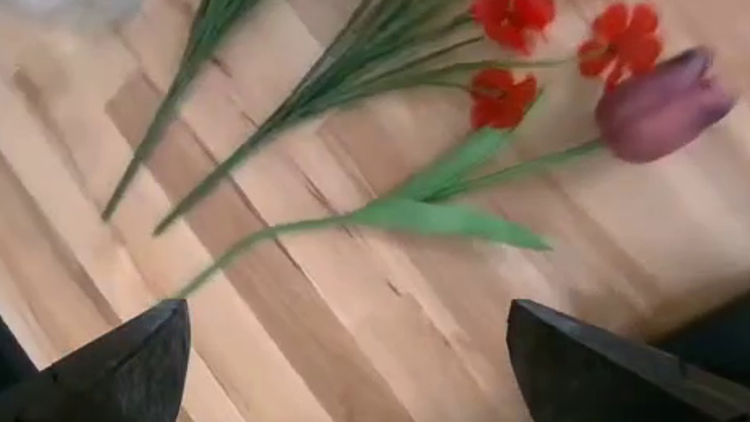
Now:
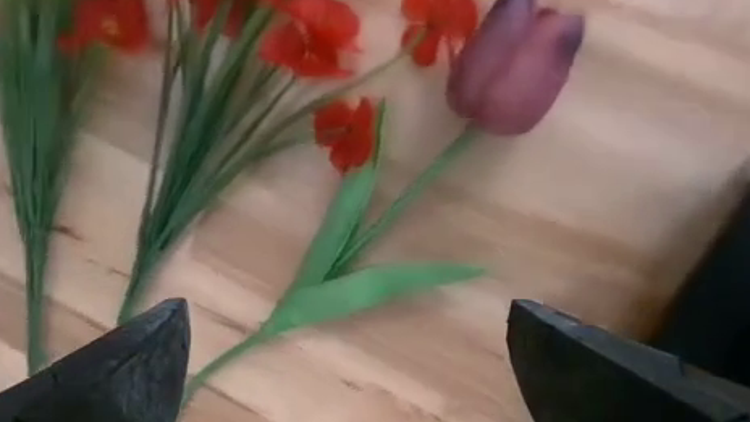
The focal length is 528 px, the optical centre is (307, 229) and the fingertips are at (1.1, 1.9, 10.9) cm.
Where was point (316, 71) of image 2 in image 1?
[502, 39]
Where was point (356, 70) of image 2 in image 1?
[532, 53]
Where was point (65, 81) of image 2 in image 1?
out of view
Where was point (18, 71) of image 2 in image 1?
out of view
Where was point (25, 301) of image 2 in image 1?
[156, 107]
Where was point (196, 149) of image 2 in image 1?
[373, 54]
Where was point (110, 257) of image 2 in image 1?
[248, 104]
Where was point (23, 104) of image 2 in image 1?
out of view
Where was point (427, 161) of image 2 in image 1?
[547, 151]
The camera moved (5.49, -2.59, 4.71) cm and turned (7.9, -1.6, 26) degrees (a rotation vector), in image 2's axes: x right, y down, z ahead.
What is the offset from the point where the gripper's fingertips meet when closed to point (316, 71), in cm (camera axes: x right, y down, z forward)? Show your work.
In image 1: (502, 39)
Lens distortion: small
Without the rotation = (502, 39) rotated by (-7.9, 1.6, -26) degrees = (425, 49)
Shift in x = 425 - 316 = 109 px
Pixels from centre = 425 - 307 = 118 px
Depth = (focal length · move right - pixels from centre · move ahead) / shift = (528 · 5.49 - 118 · 4.71) / 109 = (2898.72 - 555.78) / 109 = 2342.94 / 109 = 21.5 cm
Right of the camera = (x - centre x) · depth / focal length = (316 - 307) · 21.5 / 528 = 0.4 cm
Down from the camera = (y - centre y) · depth / focal length = (71 - 229) · 21.5 / 528 = -6.4 cm
Offset = (right, down, depth) - fingertips = (0.4, -6.4, 21.5) - (1.1, 1.9, 10.9) = (-0.7, -8.3, 10.6) cm
Would closing now pinch that exact spot? no
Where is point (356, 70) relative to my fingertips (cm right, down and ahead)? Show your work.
In image 1: (532, 53)
Lens distortion: small
Without the rotation = (532, 53) rotated by (-7.9, 1.6, -26) degrees = (457, 47)
Shift in x = 457 - 356 = 101 px
Pixels from centre = 457 - 307 = 150 px
Depth = (focal length · move right - pixels from centre · move ahead) / shift = (528 · 5.49 - 150 · 4.71) / 101 = (2898.72 - 706.5) / 101 = 2192.22 / 101 = 21.7 cm
Right of the camera = (x - centre x) · depth / focal length = (356 - 307) · 21.7 / 528 = 2.0 cm
Down from the camera = (y - centre y) · depth / focal length = (70 - 229) · 21.7 / 528 = -6.5 cm
Offset = (right, down, depth) - fingertips = (2.0, -6.5, 21.7) - (1.1, 1.9, 10.9) = (0.9, -8.4, 10.8) cm
Would closing now pinch that exact spot? no
